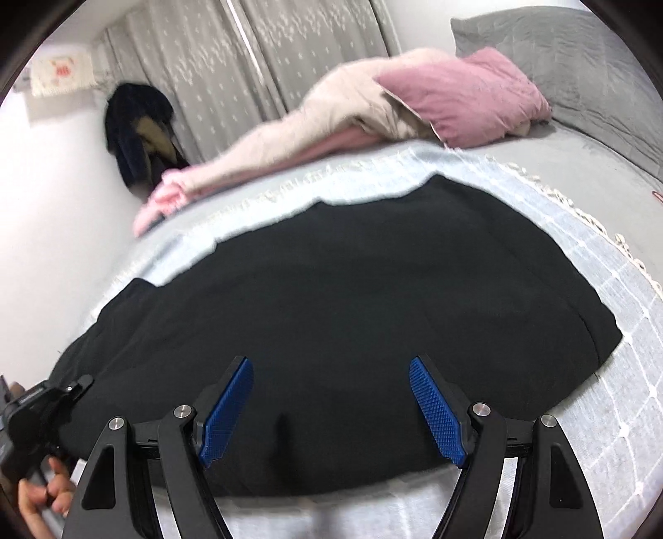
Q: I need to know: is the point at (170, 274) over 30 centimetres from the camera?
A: Yes.
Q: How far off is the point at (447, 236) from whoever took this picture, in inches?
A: 10.4 inches.
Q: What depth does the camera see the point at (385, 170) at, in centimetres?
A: 50.2 centimetres.
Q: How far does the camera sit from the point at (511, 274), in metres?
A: 0.205 metres.
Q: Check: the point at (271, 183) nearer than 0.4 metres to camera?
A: No.
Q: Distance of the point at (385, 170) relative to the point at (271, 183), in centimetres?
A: 31.5 centimetres.
